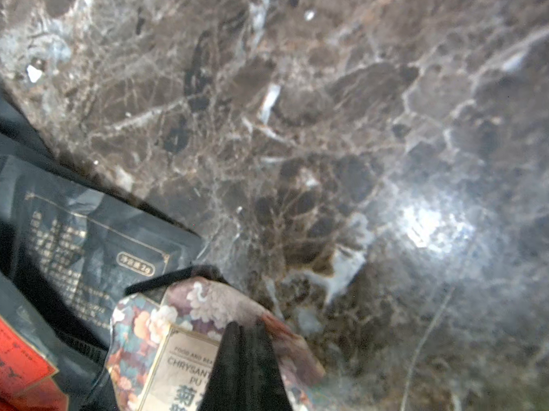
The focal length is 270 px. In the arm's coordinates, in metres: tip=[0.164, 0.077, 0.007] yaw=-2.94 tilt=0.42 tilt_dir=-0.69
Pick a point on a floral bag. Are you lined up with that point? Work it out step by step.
Floral bag: at (147, 330)
Going straight down, the gripper lands at: (244, 325)
Error right in the image ≈ -0.034 m
Error up in the image ≈ -0.003 m
Image right, in the arm's axes = (cos(yaw), sin(yaw)) = (cos(-2.94), sin(-2.94)) = (-0.980, -0.200)
Image up, in the arm's axes = (-sin(yaw), cos(yaw)) = (0.200, -0.980)
Move = error right × image right + error up × image up = -0.034 × (-0.980, -0.200) + (-0.003) × (0.200, -0.980) = (0.033, 0.010) m
Target = tip + move = (0.164, 0.077) + (0.033, 0.010) = (0.197, 0.087) m
Length of the move = √(0.033² + 0.010²) = 0.034 m
Lined up (within 0.02 m)? 0.034 ≥ 0.02, so no
